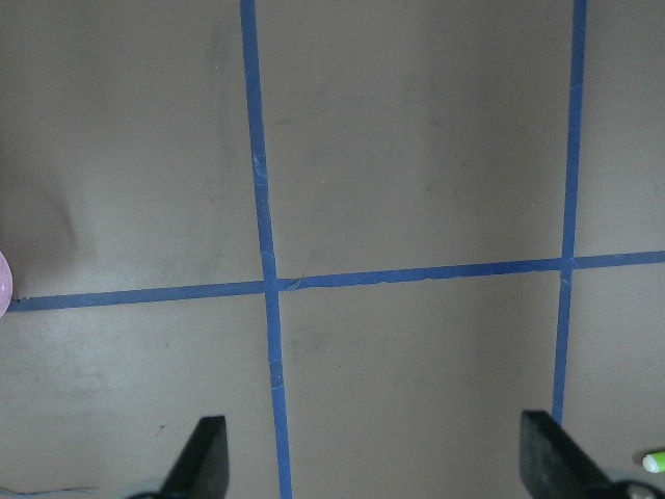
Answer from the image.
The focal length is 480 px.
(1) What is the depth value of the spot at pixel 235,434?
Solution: 39.0 cm.
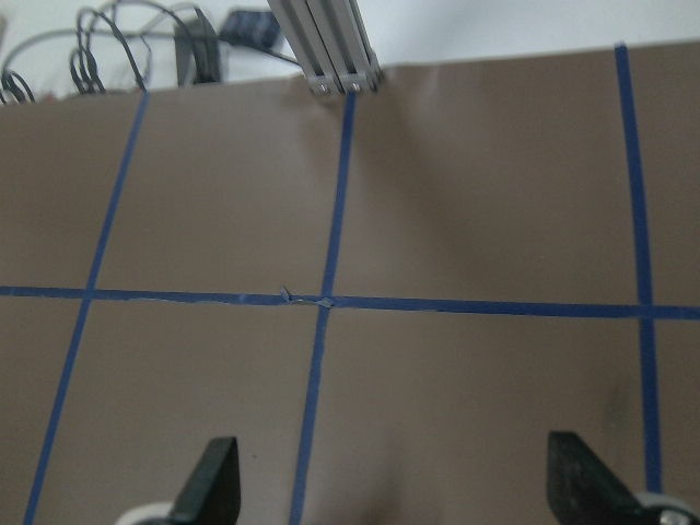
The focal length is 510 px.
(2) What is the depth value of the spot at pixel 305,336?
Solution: 42.5 cm.
